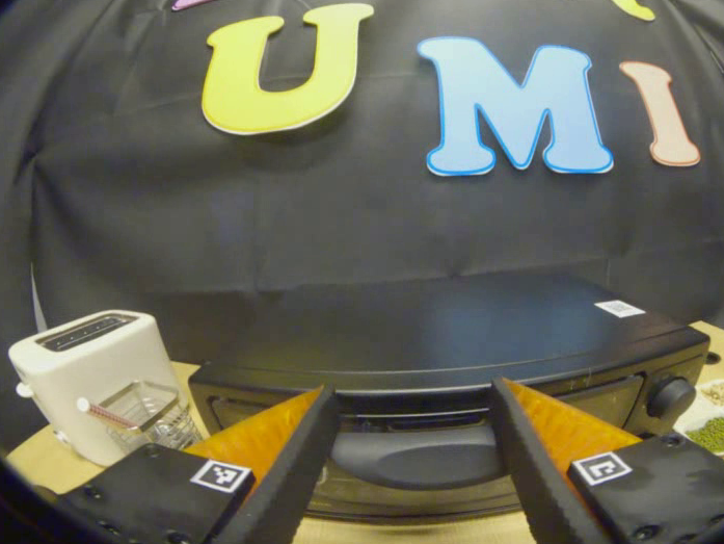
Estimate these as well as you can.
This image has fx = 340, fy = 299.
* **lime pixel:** No lime in view.
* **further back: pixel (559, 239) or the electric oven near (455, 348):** Pixel (559, 239).
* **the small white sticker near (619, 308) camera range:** 22.9 cm.
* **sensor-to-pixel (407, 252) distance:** 56.0 cm.
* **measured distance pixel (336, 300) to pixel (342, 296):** 1.5 cm.
